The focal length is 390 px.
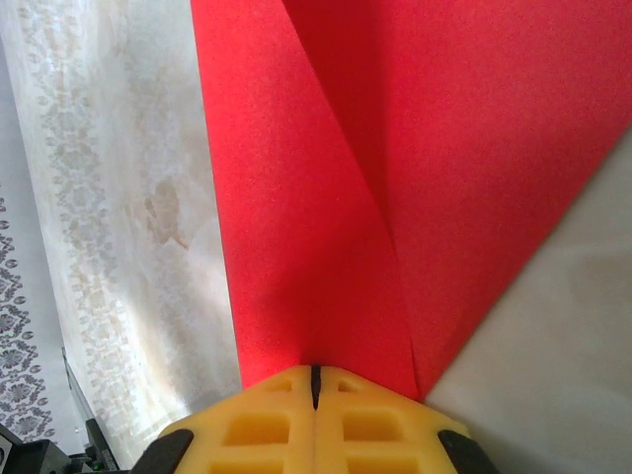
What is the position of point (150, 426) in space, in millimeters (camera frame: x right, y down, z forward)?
(-109, 122, 254)

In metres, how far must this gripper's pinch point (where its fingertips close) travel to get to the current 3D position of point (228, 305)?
0.050

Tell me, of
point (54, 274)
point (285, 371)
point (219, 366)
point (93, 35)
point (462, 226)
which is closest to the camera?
point (462, 226)

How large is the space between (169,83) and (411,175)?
0.350 ft

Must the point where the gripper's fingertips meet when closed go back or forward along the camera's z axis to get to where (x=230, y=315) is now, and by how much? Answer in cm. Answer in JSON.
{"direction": "forward", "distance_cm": 3.8}

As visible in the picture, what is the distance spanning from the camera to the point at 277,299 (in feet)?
0.329

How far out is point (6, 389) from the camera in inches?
23.70

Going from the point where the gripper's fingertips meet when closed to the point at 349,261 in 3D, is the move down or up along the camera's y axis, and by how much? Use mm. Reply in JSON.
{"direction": "up", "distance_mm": 31}

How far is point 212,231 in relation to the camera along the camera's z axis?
0.426ft

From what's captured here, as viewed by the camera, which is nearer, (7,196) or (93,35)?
(93,35)

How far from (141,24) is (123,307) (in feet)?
0.566

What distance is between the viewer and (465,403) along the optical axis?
6.7 cm

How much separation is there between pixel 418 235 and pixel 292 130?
0.124 feet

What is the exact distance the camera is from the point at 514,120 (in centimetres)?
5.1

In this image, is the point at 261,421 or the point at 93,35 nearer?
the point at 261,421

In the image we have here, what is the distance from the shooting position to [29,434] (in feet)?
2.066

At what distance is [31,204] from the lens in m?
0.578

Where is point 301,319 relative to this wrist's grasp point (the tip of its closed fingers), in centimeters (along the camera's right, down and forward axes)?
(-0.4, -1.6, 0.1)

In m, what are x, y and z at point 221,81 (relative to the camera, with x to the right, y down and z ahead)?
(-0.025, -0.042, 0.103)

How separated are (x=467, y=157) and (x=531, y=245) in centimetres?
1.5

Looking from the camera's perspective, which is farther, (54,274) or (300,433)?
(54,274)

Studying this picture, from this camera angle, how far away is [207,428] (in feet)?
0.210

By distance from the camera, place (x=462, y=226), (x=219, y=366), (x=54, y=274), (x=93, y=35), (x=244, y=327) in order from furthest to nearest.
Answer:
(x=54, y=274)
(x=93, y=35)
(x=219, y=366)
(x=244, y=327)
(x=462, y=226)

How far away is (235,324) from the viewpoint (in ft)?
0.394

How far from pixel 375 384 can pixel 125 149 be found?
0.166 metres

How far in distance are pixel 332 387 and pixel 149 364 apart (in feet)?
0.605

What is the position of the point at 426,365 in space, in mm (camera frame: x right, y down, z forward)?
(20, 23, 71)
